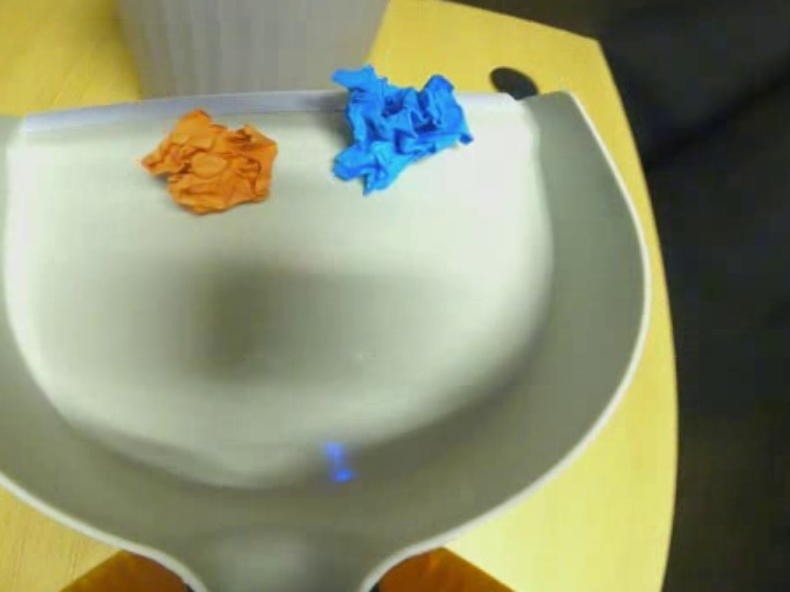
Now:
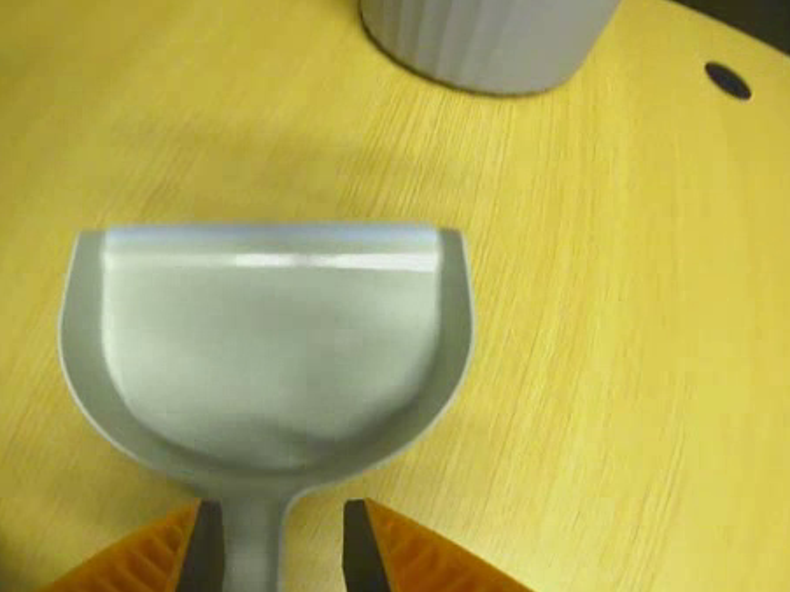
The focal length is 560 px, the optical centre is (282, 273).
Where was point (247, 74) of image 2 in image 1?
hidden
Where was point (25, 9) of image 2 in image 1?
out of view
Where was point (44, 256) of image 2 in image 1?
out of view
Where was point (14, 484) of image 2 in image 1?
out of view
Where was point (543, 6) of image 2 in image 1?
[290, 85]
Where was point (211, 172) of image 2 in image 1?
hidden
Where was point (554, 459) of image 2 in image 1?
hidden
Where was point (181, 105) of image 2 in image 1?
out of view
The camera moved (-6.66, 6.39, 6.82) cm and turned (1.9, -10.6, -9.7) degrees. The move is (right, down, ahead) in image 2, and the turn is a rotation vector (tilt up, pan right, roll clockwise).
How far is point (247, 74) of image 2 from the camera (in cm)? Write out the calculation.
In image 1: hidden, so can't triangulate
Estimated depth ≈ 39.7 cm
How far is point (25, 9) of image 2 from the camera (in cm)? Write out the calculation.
In image 1: out of view, so can't triangulate
Estimated depth ≈ 46.9 cm
